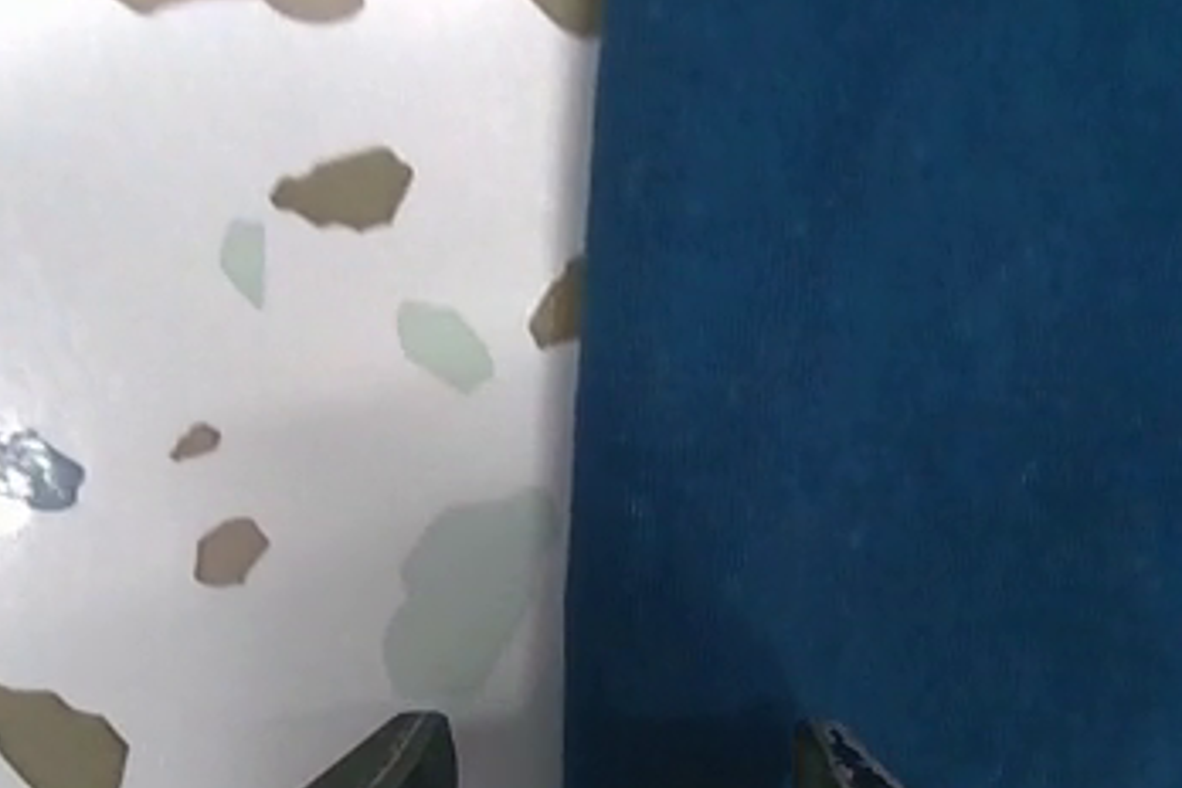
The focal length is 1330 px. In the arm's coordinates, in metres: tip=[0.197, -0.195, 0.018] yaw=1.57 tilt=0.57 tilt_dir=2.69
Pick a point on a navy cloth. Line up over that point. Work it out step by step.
Navy cloth: pixel (1170, 358)
Where the gripper would land: (609, 725)
Offset right in the image ≈ 0.070 m
Offset up in the image ≈ 0.039 m
Image right, in the arm's axes = (cos(yaw), sin(yaw)) = (cos(1.57), sin(1.57)) = (0.001, 1.000)
Image up, in the arm's axes = (-sin(yaw), cos(yaw)) = (-1.000, 0.001)
Move = offset right · image right + offset up · image up = 0.070 · (0.001, 1.000) + 0.039 · (-1.000, 0.001) = (-0.039, 0.070) m
New position = tip + move = (0.197, -0.195) + (-0.039, 0.070) = (0.158, -0.125) m
Length of the move = √((-0.039)² + 0.070²) = 0.080 m
Lined up before the move (within 0.02 m)? 0.080 ≥ 0.02, so no
